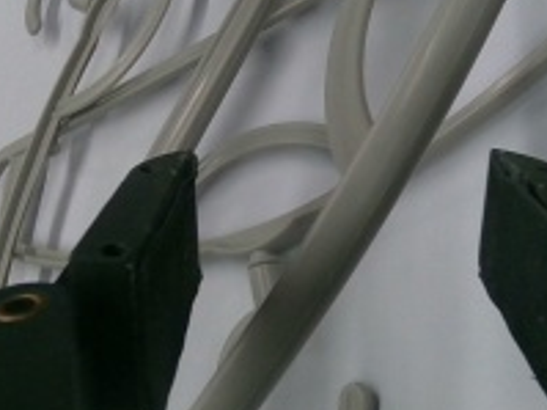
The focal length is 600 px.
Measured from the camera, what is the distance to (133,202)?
8.8 centimetres

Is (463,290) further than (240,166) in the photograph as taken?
No

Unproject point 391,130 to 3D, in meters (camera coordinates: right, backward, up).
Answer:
(0.020, -0.102, 0.013)

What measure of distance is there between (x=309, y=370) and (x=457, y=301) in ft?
0.20

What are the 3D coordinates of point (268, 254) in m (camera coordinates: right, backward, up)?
(-0.002, -0.234, -0.019)

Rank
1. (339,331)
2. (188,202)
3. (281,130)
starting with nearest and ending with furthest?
(188,202)
(339,331)
(281,130)

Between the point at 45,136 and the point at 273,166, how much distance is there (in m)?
0.14

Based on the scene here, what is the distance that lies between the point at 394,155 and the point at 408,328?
120 mm

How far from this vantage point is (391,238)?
21.7cm

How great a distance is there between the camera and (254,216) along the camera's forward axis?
251 millimetres

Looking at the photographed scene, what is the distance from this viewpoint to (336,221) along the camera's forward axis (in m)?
0.10

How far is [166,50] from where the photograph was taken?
0.995 feet

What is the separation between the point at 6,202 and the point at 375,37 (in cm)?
21.6

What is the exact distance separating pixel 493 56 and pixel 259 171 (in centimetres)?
10.3

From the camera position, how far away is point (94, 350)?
0.08 m

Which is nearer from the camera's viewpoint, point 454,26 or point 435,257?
point 454,26

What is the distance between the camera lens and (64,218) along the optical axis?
31.3 centimetres

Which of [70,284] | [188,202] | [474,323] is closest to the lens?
[70,284]

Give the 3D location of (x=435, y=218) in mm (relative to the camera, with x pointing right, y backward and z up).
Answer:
(57, -210, -5)

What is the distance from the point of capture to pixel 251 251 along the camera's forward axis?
237 millimetres

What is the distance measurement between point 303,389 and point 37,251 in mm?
163

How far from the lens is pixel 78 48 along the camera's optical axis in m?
0.30
